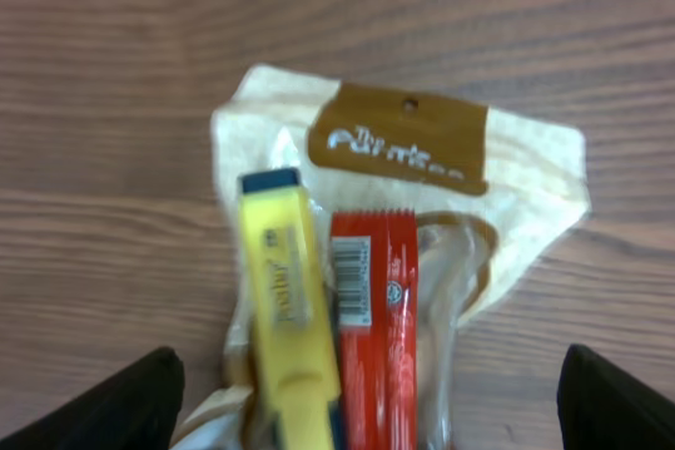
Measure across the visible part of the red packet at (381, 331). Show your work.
True size ≈ 2.8 cm
Edges: (339, 333), (414, 330)
Size in pixels = √((414 − 339)² + (333 − 330)²) = 75 px
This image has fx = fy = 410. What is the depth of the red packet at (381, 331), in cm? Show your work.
Distance from the camera = focal length × true size / size in pixels = 410 × 2.8 / 75 = 15.3 cm
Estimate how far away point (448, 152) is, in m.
0.17
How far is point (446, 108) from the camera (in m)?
0.19
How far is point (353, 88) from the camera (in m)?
0.20
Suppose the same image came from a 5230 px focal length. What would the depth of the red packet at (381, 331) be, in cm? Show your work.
Distance from the camera = focal length × true size / size in pixels = 5230 × 2.8 / 75 = 195.3 cm
